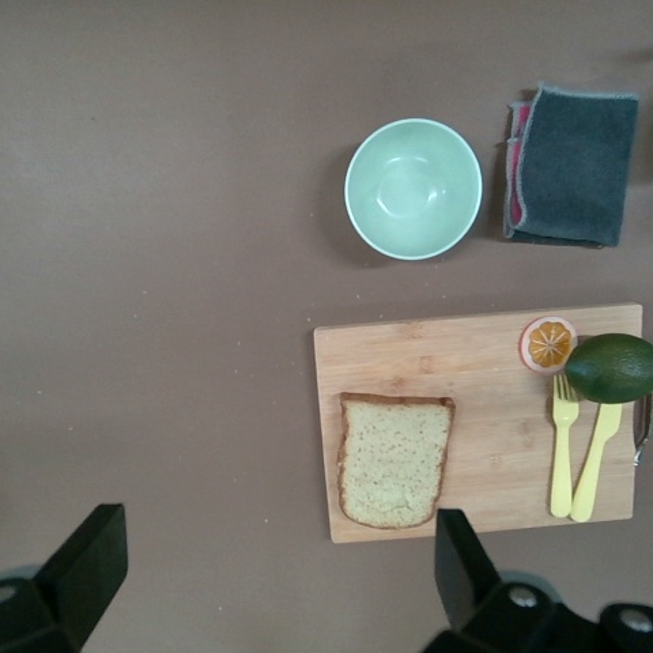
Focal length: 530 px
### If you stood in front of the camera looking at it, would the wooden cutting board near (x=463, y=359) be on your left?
Yes.

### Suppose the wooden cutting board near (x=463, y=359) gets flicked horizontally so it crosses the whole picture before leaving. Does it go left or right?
Left.

